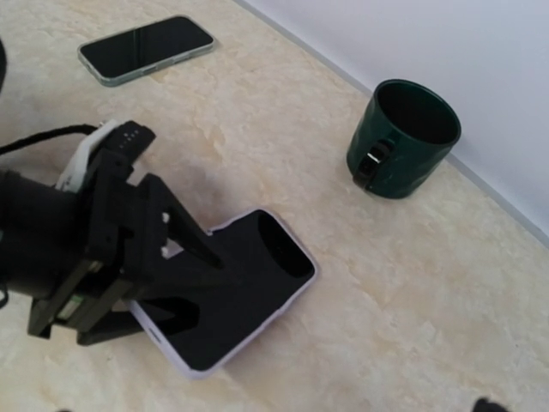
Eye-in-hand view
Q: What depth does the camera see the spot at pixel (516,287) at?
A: 40.0 cm.
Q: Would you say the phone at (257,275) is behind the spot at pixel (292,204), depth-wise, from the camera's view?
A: No.
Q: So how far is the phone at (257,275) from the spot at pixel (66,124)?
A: 23.1 cm.
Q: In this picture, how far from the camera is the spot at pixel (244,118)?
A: 44.5 cm.
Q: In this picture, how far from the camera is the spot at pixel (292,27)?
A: 57.9 cm.
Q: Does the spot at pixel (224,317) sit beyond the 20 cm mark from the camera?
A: Yes.
